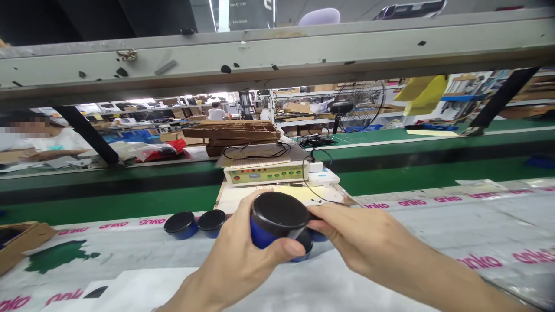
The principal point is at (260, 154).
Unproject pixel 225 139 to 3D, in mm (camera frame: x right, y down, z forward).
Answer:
(-191, -110, 736)

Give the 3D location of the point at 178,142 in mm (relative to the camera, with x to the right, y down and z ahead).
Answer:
(-582, -115, 951)

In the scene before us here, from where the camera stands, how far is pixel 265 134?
68.1 cm

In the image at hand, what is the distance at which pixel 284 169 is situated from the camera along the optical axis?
419mm

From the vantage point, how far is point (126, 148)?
0.864 metres

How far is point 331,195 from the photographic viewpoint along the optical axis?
375 millimetres

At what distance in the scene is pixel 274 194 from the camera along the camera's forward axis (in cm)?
15.6

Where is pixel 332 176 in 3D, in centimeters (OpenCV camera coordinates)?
(22.5, 9.0, 42.5)

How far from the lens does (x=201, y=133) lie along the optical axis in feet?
2.195

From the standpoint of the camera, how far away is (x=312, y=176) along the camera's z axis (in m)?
0.436

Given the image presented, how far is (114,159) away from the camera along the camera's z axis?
2.482ft

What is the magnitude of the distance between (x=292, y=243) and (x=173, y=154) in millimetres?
915

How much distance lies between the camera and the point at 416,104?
674 millimetres
